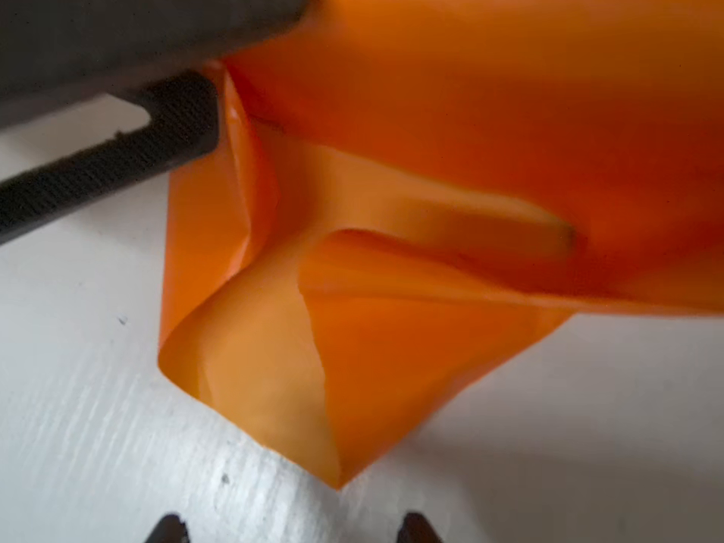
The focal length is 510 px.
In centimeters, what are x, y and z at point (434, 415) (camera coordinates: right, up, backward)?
(1.6, -3.2, -12.8)

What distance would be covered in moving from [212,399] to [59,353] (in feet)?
0.191

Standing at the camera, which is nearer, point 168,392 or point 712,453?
point 712,453

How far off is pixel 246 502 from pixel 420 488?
4.5 centimetres

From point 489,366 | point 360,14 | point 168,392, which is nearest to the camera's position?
point 360,14

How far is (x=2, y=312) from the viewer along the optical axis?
0.511ft

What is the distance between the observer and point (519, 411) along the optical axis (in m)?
0.126

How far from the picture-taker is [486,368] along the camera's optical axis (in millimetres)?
116

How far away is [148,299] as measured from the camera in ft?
0.481

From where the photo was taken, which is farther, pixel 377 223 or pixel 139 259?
pixel 139 259

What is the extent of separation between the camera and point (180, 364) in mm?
136

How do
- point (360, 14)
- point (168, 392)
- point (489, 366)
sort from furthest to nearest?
point (168, 392) → point (489, 366) → point (360, 14)

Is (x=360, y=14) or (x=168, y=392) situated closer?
(x=360, y=14)

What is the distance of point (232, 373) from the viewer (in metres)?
0.133

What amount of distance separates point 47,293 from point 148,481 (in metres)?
0.067

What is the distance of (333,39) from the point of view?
72mm

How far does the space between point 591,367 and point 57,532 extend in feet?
0.496

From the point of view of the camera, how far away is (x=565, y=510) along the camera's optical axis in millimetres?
121

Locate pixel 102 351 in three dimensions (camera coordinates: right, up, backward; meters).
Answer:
(-0.080, -0.023, -0.147)

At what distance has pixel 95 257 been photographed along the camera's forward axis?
0.499 feet

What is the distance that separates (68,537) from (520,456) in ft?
0.416

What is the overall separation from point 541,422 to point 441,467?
0.081 feet

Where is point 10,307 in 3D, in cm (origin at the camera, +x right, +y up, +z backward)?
(-11.8, -1.1, -15.5)
